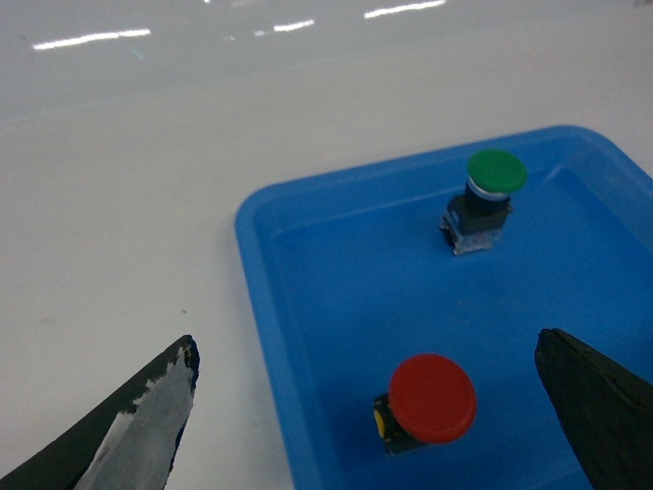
**Question:** Compared with the spot at x=474, y=154, is the spot at x=382, y=69 farther from the camera?
**Answer:** Yes

**Question:** Determine whether the spot at x=292, y=176 or the red button is closer to the camera.
**Answer:** red button

